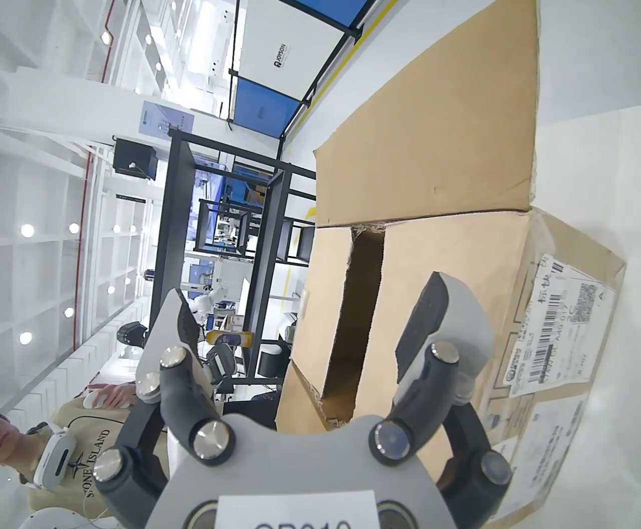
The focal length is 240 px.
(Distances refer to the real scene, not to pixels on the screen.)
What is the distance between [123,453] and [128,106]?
13.992 feet

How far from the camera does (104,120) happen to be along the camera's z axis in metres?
2.91

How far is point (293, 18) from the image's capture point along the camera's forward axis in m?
2.03

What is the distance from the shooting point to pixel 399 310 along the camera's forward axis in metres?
0.19

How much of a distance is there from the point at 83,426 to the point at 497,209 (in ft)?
4.01

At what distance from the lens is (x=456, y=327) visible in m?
0.08

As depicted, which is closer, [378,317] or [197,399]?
[197,399]

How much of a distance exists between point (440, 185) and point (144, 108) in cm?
415.7

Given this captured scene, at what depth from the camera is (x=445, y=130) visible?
157mm

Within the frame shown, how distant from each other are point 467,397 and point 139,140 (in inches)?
164.48

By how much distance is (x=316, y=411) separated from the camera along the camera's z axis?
1.009 feet

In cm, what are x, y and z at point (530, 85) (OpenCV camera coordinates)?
(10.6, -8.7, 10.8)

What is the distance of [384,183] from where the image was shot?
222 millimetres

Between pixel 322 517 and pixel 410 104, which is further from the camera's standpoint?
pixel 410 104

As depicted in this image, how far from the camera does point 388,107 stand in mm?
210

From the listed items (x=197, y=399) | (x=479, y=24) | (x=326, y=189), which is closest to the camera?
(x=197, y=399)

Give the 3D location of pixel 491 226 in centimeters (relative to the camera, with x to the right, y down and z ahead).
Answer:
(9.9, -1.9, 13.3)

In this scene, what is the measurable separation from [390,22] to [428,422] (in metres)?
2.46

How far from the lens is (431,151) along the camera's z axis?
0.17 m

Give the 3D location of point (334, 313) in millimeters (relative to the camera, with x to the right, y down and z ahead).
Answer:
(23, 63, 293)

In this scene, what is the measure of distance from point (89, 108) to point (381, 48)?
11.640ft

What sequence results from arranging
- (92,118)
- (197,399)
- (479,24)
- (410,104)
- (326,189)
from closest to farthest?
(197,399) < (479,24) < (410,104) < (326,189) < (92,118)

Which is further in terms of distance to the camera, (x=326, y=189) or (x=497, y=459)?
(x=326, y=189)
